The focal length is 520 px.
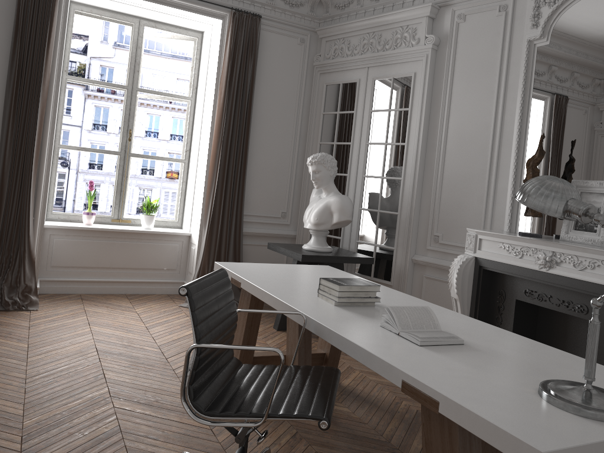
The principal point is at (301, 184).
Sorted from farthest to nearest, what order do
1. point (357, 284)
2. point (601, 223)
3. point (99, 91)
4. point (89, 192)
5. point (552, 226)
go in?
point (99, 91) → point (89, 192) → point (552, 226) → point (357, 284) → point (601, 223)

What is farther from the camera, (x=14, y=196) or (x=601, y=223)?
(x=14, y=196)

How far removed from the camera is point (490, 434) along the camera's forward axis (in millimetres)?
1376

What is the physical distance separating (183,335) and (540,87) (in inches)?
136

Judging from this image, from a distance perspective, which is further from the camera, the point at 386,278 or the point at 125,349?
the point at 386,278

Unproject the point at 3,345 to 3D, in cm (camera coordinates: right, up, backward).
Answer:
(-209, -113, -364)

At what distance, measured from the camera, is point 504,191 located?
4.26 metres

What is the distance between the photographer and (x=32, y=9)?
15.3 feet

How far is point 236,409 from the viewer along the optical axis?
183cm

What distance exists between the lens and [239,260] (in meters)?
5.58

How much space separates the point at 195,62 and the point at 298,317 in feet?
14.4

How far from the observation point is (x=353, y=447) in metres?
2.70

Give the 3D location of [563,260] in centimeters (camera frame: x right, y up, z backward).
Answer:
(164, -48, -327)

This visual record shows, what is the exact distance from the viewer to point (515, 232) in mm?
4073

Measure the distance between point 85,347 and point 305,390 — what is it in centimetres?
243

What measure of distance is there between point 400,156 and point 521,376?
3.33m

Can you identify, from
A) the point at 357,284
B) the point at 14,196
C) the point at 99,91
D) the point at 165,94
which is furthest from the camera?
the point at 99,91

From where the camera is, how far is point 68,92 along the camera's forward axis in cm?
810

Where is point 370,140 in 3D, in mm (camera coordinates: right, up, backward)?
(696, 441, -5280)

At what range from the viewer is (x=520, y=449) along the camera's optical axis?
50.8 inches

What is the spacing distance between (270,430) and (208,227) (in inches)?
112

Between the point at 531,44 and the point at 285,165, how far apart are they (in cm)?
286

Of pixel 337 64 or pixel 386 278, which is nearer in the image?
pixel 386 278
